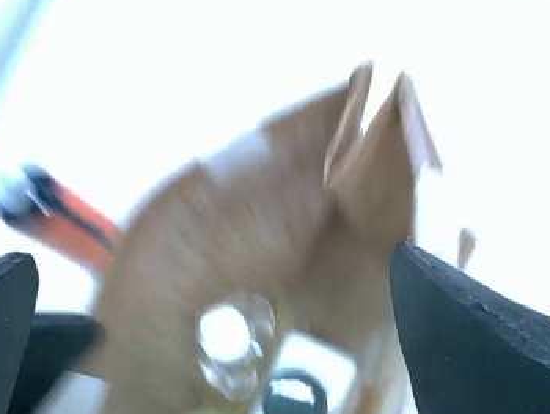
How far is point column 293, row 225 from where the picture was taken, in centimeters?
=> 42.9 centimeters.
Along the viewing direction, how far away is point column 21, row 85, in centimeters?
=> 72.1 centimeters.
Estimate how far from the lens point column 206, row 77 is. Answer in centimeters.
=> 67.2 centimeters.
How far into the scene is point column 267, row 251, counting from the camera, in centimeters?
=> 43.0 centimeters.
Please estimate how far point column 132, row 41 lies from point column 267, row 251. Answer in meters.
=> 0.395 meters.
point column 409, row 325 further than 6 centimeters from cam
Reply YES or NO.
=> YES.
